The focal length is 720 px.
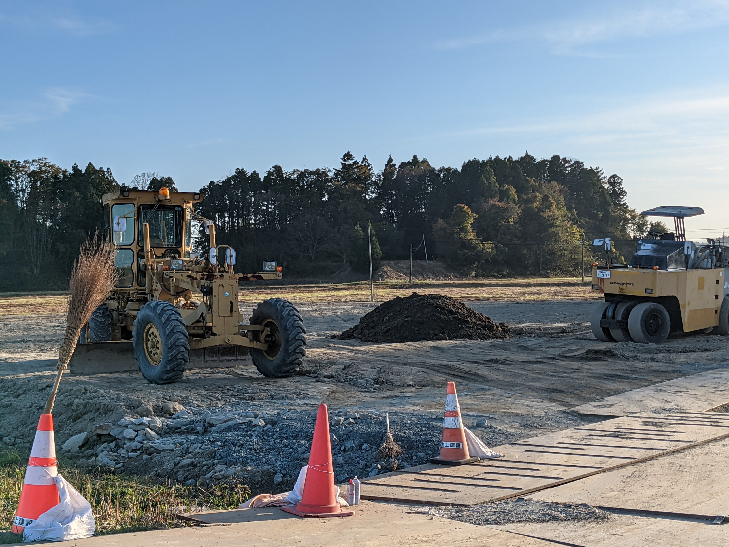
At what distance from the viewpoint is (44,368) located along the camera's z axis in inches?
508

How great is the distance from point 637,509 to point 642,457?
1599 millimetres

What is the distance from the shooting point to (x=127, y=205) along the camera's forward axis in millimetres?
12250

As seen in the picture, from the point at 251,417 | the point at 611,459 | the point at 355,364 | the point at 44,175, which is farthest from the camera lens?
the point at 44,175

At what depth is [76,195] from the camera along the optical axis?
5838cm

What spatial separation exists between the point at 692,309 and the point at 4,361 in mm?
15345

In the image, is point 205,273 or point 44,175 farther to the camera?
point 44,175

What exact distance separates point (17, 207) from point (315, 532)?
6341 cm

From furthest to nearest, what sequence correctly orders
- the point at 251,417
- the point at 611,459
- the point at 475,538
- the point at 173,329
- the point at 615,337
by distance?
the point at 615,337 → the point at 173,329 → the point at 251,417 → the point at 611,459 → the point at 475,538

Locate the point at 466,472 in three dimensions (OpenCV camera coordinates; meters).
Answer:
(0.89, 1.74, 6.30)

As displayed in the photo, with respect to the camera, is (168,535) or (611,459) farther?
(611,459)

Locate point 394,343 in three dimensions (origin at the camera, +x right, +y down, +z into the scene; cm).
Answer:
(74, 174, 1789)

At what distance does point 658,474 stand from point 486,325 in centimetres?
1355

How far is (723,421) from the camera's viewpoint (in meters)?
8.46

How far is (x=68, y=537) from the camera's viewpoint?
4496 mm

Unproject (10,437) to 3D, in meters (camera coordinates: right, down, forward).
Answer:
(-4.43, 2.05, 8.99)

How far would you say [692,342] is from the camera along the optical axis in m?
17.3

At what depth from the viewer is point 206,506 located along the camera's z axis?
5.97 metres

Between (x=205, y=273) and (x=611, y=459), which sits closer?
(x=611, y=459)

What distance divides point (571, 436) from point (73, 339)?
16.8 ft

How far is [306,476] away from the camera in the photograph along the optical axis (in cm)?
516

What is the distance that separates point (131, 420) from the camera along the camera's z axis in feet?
27.2

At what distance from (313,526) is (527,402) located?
222 inches
